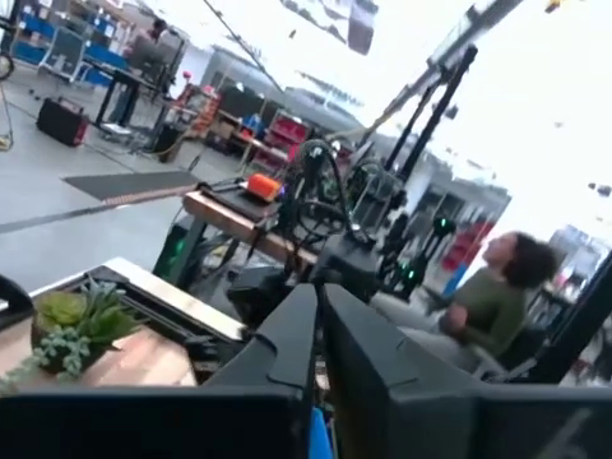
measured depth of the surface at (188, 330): 0.71 meters
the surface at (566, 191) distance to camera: 4.28 meters
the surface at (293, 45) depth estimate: 4.81 meters
